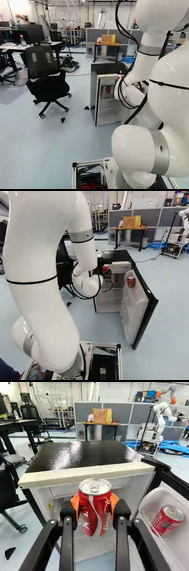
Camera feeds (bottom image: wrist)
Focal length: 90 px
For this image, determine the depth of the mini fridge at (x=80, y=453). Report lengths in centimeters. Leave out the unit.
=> 41.4
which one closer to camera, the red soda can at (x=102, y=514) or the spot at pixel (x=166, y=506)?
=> red soda can at (x=102, y=514)
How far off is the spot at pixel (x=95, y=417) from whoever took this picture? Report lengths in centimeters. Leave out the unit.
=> 233.8
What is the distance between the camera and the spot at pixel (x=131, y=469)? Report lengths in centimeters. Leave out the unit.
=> 31.1
